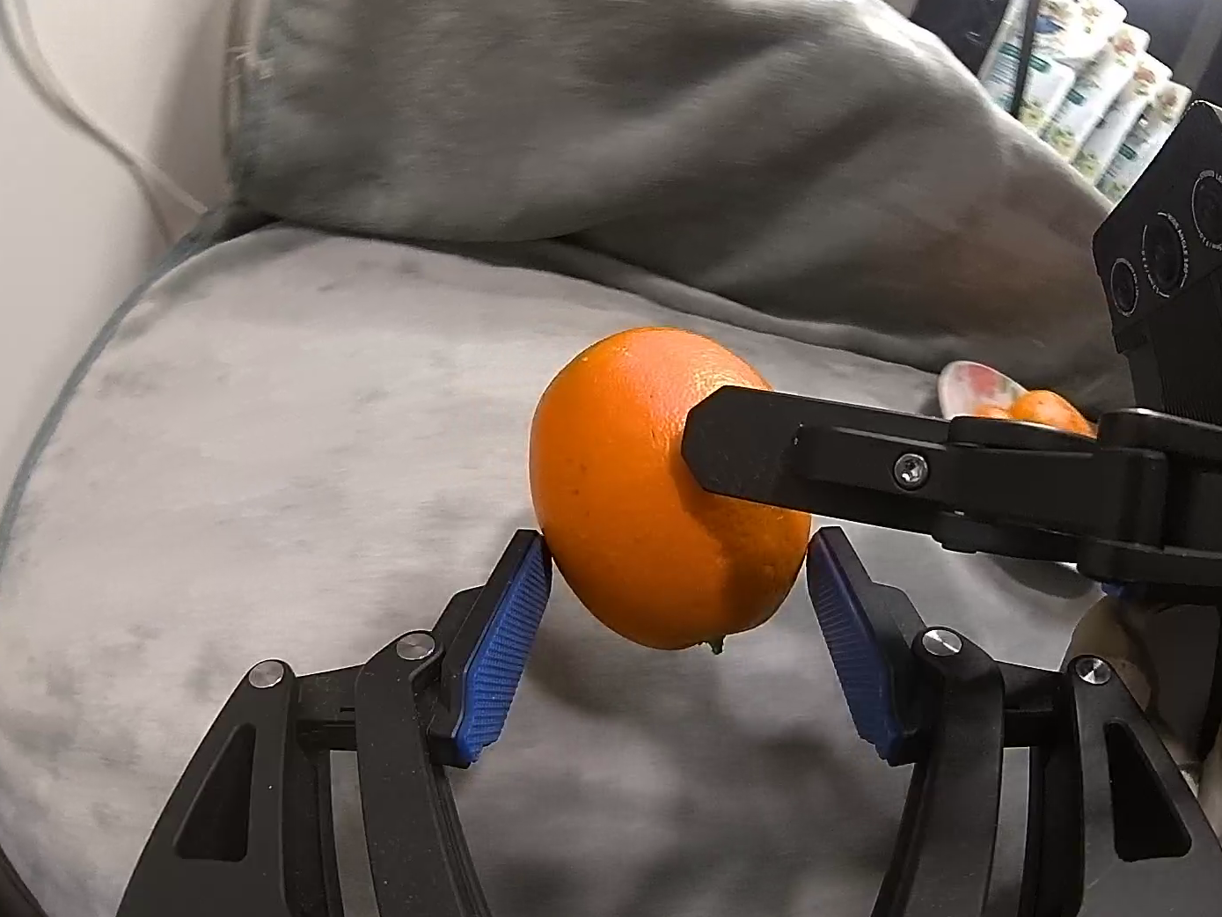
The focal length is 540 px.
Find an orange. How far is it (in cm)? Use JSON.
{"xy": [670, 566], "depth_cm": 10.0}
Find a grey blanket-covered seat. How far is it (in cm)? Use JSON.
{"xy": [528, 128], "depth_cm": 23.3}
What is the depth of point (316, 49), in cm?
17.2
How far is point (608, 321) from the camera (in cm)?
27.5
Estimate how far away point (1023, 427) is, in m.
0.065
